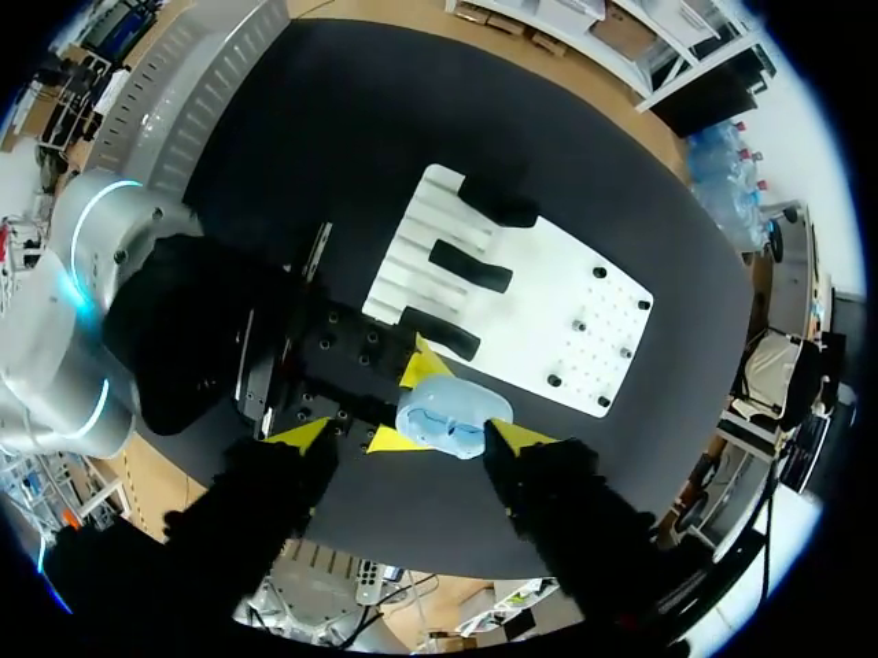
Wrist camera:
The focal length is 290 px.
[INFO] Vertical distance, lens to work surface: 25.9 centimeters
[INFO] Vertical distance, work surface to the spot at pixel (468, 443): 14.4 centimeters
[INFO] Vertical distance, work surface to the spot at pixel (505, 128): 0.0 centimeters
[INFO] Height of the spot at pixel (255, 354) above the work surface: 13.5 centimeters
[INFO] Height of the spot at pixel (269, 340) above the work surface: 13.5 centimeters
